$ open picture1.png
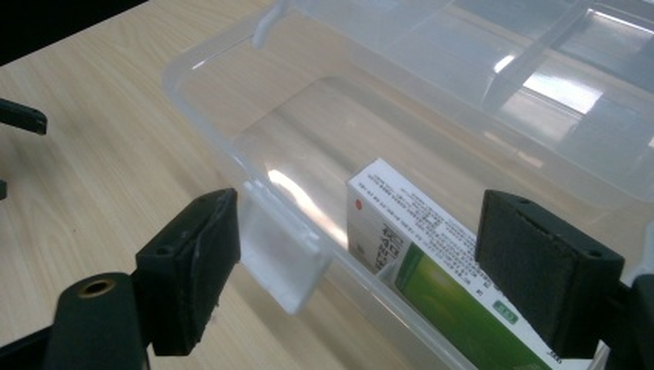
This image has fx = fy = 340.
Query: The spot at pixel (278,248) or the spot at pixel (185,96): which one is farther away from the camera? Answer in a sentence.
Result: The spot at pixel (185,96) is farther.
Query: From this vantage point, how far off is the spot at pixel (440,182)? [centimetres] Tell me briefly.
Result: 30.5 centimetres from the camera.
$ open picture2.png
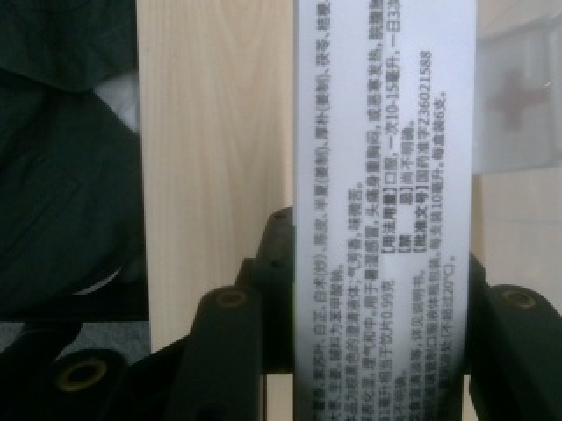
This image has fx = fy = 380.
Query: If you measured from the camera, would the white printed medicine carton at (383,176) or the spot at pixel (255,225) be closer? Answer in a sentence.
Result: The closer one is the white printed medicine carton at (383,176).
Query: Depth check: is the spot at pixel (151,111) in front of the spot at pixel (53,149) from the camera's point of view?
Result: Yes.
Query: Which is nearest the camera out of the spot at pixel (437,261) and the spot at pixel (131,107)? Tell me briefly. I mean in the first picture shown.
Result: Closer: the spot at pixel (437,261)
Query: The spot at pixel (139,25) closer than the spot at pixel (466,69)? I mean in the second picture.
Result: No.
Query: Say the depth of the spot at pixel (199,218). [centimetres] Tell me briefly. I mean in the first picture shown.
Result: Depth: 7.9 centimetres.
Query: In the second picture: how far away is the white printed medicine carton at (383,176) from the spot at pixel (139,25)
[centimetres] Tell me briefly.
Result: approx 22.2 centimetres
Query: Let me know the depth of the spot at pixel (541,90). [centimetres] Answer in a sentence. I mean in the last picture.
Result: It's 24.6 centimetres away.
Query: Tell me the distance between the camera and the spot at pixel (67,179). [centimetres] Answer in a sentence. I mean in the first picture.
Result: It's about 32.9 centimetres away.
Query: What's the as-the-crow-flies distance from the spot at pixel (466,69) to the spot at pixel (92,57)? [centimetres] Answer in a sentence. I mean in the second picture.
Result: I'd say 29.8 centimetres.
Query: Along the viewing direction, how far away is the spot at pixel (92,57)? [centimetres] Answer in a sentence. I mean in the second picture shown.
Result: I'd say 29.1 centimetres.
